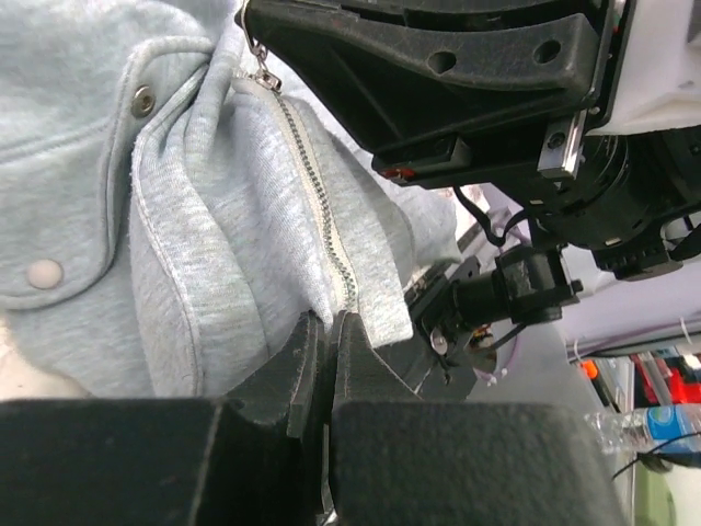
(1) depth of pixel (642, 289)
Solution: 0.709 meters.
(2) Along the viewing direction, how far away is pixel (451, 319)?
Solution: 0.517 meters.
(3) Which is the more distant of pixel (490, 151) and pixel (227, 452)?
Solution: Pixel (490, 151).
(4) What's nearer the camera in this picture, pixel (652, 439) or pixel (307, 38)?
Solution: Pixel (307, 38).
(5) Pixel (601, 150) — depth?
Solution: 0.180 meters.
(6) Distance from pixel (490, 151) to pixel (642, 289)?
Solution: 0.697 meters.
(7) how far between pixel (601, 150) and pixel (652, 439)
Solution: 0.655 meters.
